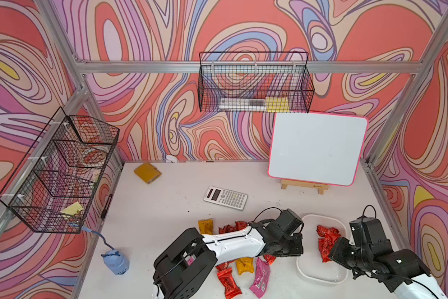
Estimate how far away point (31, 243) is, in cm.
73.0
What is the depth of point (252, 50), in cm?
90.3
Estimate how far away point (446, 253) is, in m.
0.83
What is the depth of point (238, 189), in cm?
110.8
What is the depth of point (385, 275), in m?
0.52
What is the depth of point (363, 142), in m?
1.00
